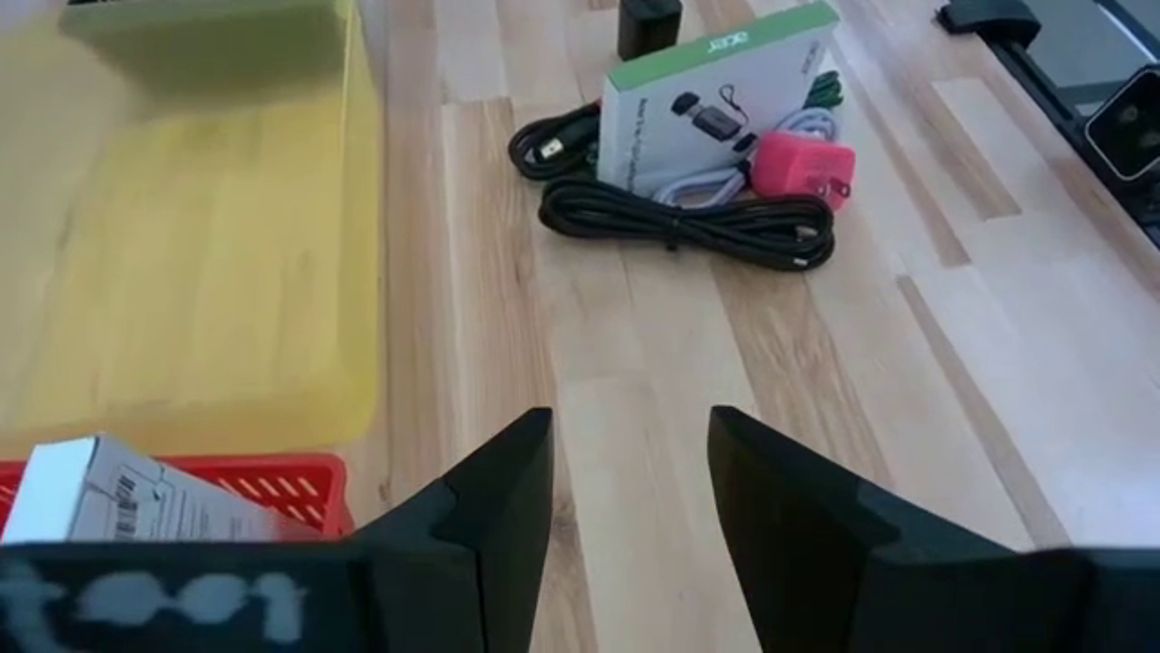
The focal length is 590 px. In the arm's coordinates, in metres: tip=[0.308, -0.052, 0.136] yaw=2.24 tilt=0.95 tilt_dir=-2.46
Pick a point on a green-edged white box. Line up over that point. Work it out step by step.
Green-edged white box: pixel (715, 100)
Going straight down, the gripper lands at: (617, 588)
Error right in the picture ≈ 0.049 m
Error up in the picture ≈ 0.199 m
Picture right, in the arm's axes = (cos(yaw), sin(yaw)) = (cos(2.24), sin(2.24)) = (-0.620, 0.784)
Picture up, in the arm's axes = (-sin(yaw), cos(yaw)) = (-0.784, -0.620)
Move = error right · picture right + error up · picture up = 0.049 · (-0.620, 0.784) + 0.199 · (-0.784, -0.620) = (-0.186, -0.085) m
Target = tip + move = (0.308, -0.052) + (-0.186, -0.085) = (0.122, -0.137) m
Length of the move = √((-0.186)² + (-0.085)²) = 0.205 m
Lined up before the move (within 0.02 m)? 0.205 ≥ 0.02, so no
